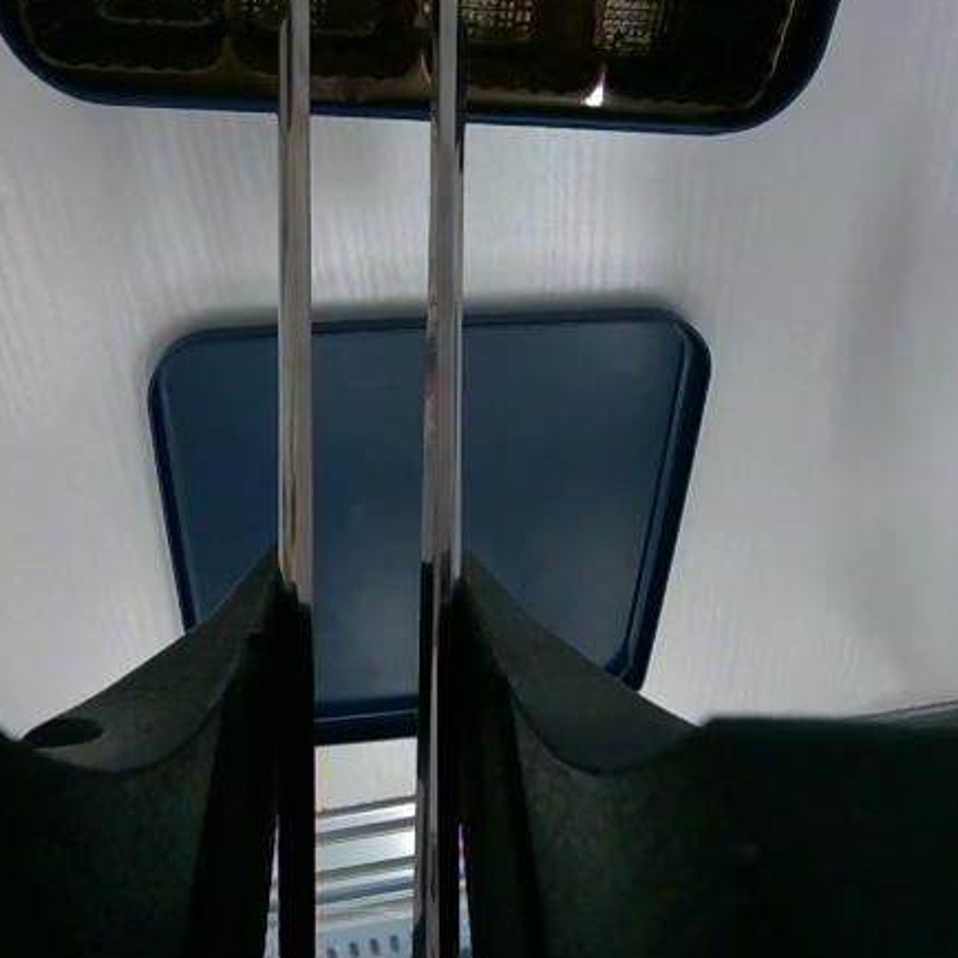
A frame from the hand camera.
forward distance from fingertips along the approach axis to the box at (716, 98): 12 cm
